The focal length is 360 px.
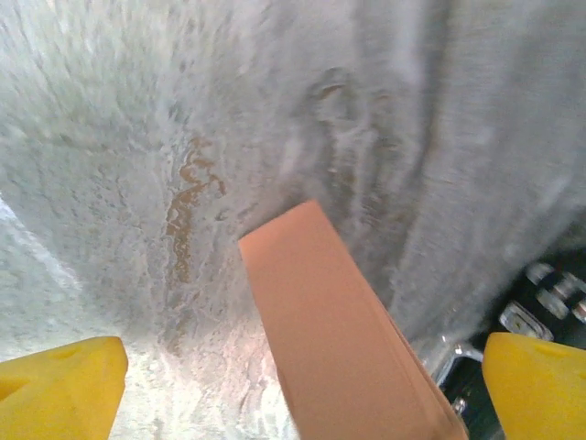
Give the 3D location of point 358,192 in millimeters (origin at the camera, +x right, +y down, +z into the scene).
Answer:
(31, -14, 181)

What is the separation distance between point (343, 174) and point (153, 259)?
9.3 cm

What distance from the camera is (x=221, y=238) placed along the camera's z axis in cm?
16.1

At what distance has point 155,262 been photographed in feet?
0.504

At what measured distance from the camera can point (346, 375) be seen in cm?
11.1

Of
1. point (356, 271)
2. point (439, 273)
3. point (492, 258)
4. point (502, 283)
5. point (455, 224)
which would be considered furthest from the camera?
point (502, 283)

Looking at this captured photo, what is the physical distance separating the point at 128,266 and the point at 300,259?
0.072 meters

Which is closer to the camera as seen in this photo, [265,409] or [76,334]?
[76,334]

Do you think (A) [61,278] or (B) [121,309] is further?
(B) [121,309]

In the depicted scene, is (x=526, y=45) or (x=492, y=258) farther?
(x=492, y=258)

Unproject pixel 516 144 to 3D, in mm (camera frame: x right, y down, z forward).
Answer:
(131, -46, 213)

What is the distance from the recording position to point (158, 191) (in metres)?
0.136

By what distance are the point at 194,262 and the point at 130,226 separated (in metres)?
0.034

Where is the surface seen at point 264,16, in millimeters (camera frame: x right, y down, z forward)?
(-11, -67, 116)

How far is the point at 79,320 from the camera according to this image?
154 millimetres

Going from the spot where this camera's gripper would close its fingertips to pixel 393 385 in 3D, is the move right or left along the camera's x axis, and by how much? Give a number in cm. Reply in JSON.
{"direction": "right", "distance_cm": 2.7}

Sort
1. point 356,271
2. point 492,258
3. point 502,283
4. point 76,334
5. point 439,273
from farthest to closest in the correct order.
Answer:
1. point 502,283
2. point 492,258
3. point 439,273
4. point 76,334
5. point 356,271

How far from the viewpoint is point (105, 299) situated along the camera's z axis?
6.04 inches

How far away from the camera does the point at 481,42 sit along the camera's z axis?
0.159 m

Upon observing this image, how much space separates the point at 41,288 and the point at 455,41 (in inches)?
7.75

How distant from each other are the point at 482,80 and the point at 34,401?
20.1 cm

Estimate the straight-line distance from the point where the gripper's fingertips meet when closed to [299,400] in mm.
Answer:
29

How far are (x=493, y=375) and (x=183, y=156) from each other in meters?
0.119

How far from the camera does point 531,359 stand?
75mm

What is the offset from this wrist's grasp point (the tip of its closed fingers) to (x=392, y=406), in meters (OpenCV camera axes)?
(0.026, 0.018, 0.009)

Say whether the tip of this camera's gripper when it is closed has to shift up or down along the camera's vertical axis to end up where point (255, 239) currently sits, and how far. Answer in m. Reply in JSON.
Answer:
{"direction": "up", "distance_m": 0.027}

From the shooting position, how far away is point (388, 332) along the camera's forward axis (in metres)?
0.115
